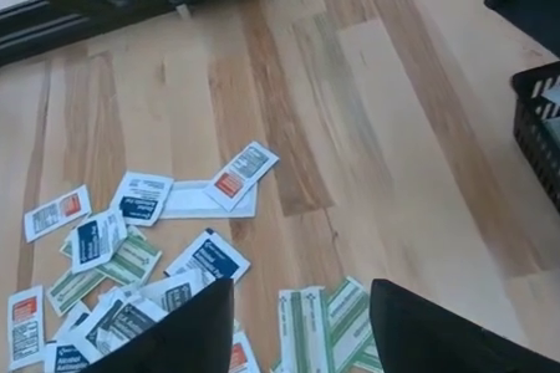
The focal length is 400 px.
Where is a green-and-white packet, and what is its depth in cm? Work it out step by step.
Location: (306, 348)
Opposite edges: (282, 361), (332, 354)
Size in the image = sqrt((332 - 282)**2 + (361 - 354)**2) = 50 px
Physical size ~ 3.4 cm
Depth = focal length * physical size / size in the image = 400 * 3.4 / 50 = 27.2 cm
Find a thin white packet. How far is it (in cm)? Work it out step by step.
Location: (254, 161)
Opposite edges: (216, 201), (265, 148)
Size in the image = sqrt((265 - 216)**2 + (201 - 148)**2) = 72 px
Physical size ~ 6.2 cm
Depth = focal length * physical size / size in the image = 400 * 6.2 / 72 = 34.4 cm
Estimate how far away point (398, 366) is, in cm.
8.8
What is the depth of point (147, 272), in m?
0.317
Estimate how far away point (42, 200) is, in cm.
37.4
